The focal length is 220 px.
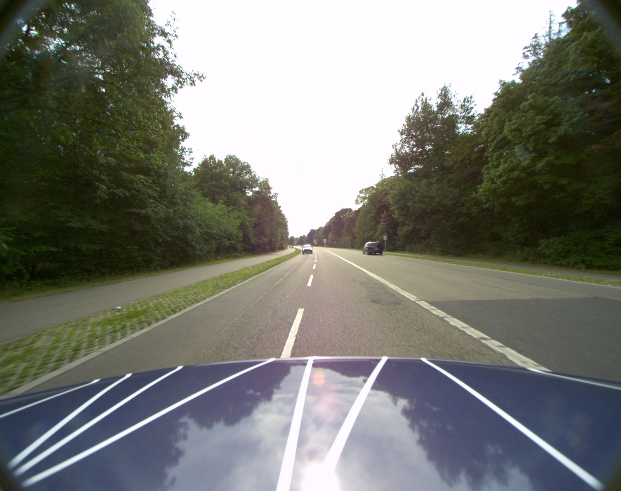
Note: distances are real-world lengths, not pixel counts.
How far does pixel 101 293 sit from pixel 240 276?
5.54 metres

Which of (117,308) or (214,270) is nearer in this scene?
(117,308)

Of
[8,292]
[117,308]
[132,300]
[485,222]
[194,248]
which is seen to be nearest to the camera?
[117,308]

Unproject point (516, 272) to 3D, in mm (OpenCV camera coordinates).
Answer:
(9803, 1190, 10444)

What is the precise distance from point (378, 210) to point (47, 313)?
50.1 metres

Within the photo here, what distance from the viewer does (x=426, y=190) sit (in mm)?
22116

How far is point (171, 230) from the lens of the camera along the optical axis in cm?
1534

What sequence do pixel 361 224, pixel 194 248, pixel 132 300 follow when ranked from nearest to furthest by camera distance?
pixel 132 300 → pixel 194 248 → pixel 361 224

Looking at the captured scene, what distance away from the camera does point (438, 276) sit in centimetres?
1003

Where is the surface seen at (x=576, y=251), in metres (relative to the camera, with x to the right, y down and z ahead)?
(14.59, 0.17, 12.00)

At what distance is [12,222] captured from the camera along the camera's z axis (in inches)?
331

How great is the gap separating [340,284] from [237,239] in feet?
77.3

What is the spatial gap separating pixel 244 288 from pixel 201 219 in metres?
13.1

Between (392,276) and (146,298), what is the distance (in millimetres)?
10036

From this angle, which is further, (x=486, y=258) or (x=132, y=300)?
(x=486, y=258)

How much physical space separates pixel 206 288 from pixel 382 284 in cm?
711

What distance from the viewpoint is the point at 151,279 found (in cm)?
1141

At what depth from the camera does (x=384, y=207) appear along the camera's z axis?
157 feet

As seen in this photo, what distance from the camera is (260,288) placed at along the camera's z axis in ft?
29.1

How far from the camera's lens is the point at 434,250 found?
2851 centimetres

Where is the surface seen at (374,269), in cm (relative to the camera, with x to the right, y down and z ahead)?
(383, 131, 1330)

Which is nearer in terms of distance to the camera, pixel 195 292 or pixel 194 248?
pixel 195 292

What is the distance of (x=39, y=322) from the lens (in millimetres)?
5167
